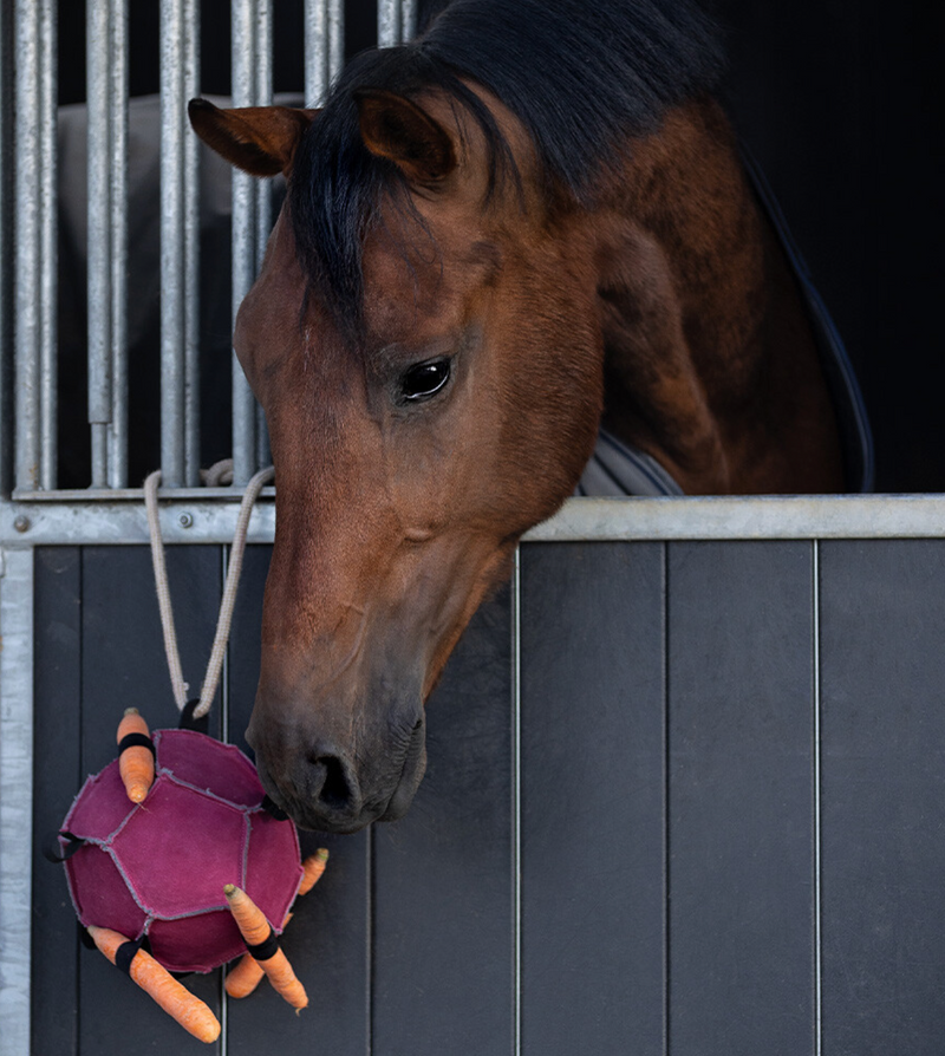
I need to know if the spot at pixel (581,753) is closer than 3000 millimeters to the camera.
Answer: Yes.
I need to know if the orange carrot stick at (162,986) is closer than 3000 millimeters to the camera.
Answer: Yes.
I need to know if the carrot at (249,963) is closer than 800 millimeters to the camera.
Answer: No.
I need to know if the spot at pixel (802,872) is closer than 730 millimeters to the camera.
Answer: No.
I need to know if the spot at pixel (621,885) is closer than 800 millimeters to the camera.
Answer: No.
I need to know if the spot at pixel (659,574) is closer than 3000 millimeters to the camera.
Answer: Yes.
